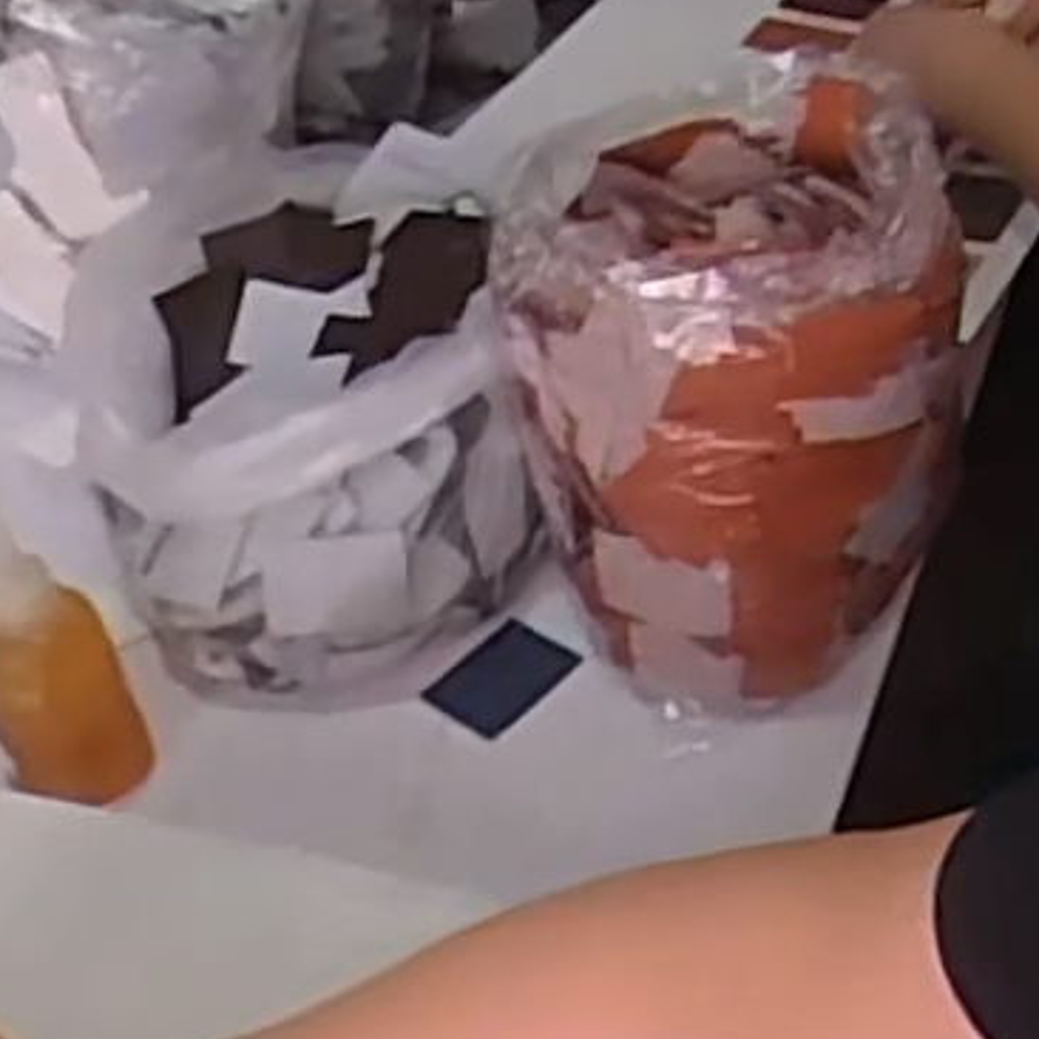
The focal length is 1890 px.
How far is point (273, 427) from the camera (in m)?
0.88
